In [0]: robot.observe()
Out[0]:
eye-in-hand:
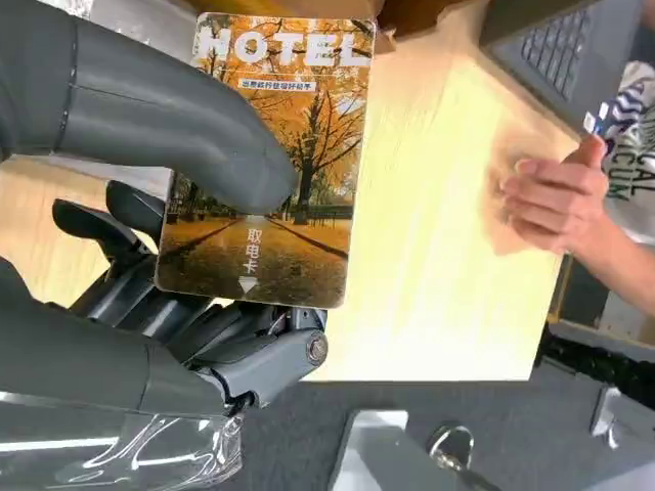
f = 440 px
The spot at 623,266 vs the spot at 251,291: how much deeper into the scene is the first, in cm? 37.7 centimetres.
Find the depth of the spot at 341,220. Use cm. 11.7 centimetres.
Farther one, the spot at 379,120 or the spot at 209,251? The spot at 379,120.
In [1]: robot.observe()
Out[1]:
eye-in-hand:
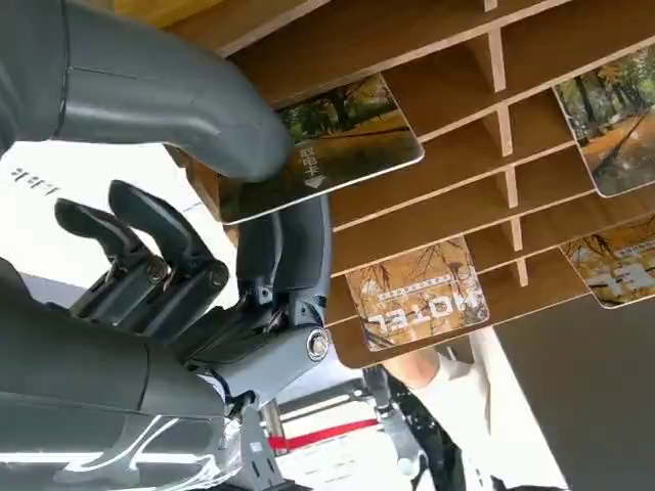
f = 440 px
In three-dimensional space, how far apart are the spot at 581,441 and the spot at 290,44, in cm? 26.0 centimetres.
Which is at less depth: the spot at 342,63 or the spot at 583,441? The spot at 342,63.
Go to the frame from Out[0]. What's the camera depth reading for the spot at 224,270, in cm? 11.8 centimetres.
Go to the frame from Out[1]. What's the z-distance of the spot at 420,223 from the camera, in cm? 17.9 centimetres.
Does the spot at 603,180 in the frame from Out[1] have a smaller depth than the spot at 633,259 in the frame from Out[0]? Yes.
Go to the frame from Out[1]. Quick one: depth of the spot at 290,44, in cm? 13.9 centimetres.
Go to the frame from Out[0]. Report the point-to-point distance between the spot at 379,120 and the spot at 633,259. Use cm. 34.9 centimetres.
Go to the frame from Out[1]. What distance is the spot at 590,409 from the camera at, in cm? 26.6 centimetres.
